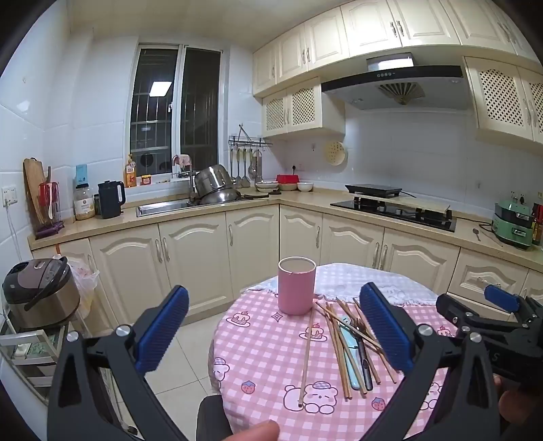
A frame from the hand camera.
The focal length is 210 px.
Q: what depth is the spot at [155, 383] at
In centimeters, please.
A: Somewhere near 74.8 centimeters.
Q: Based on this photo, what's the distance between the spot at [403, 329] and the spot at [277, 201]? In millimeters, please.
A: Estimated: 1451 millimeters.
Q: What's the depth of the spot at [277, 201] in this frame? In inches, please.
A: Maybe 59.1 inches.
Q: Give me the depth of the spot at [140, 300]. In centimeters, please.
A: The spot at [140, 300] sits about 102.1 centimeters away.
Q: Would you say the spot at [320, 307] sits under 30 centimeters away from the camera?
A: no
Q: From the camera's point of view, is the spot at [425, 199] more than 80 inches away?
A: no
